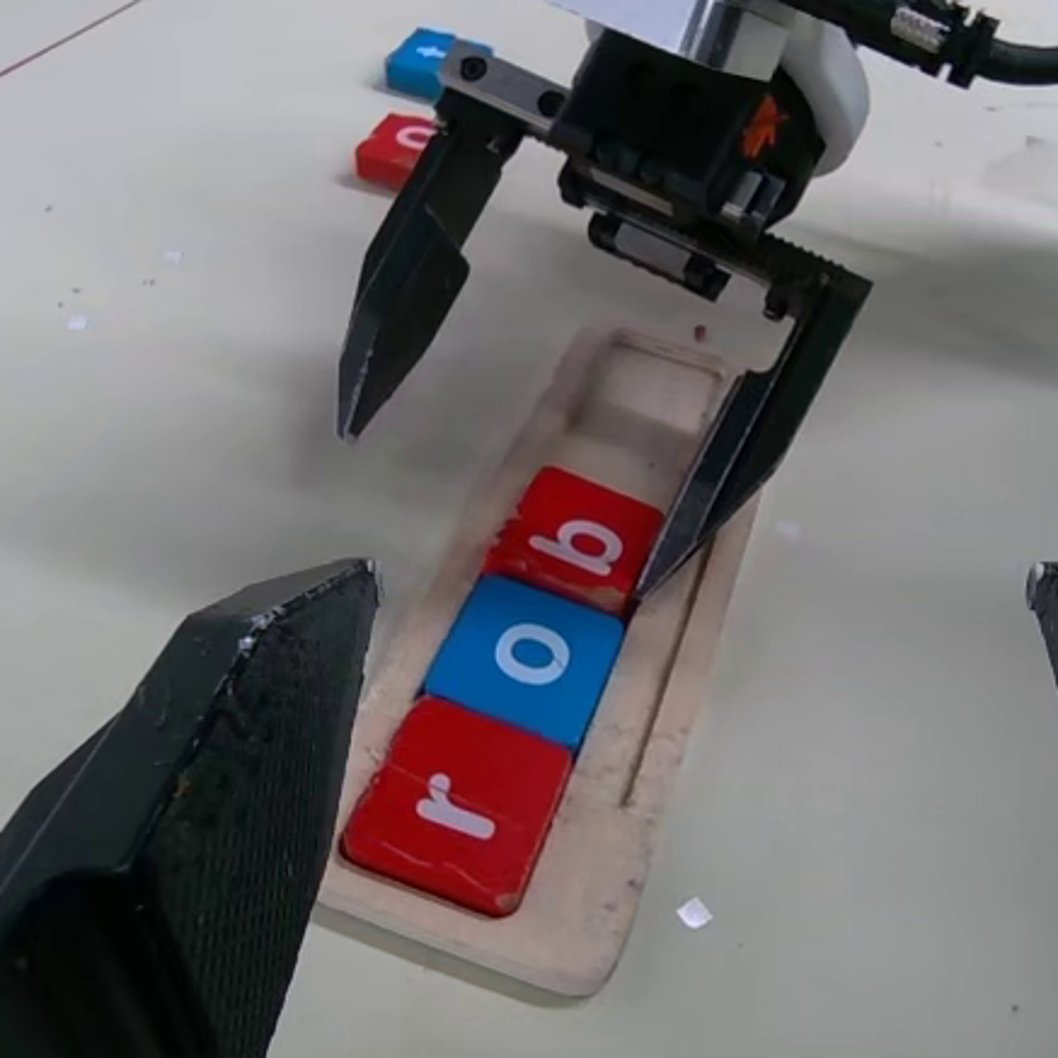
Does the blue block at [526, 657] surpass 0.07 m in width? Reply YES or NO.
NO
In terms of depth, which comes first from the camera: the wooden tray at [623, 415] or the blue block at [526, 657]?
The blue block
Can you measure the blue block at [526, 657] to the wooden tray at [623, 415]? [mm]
Around 79 mm
